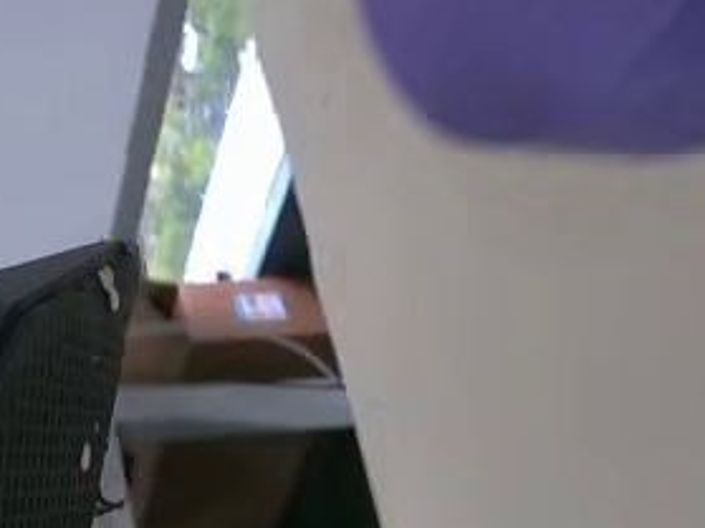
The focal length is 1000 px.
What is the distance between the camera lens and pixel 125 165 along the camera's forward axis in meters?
0.847

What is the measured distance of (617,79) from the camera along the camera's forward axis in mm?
95

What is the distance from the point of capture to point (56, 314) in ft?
0.269

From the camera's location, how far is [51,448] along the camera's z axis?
80 millimetres
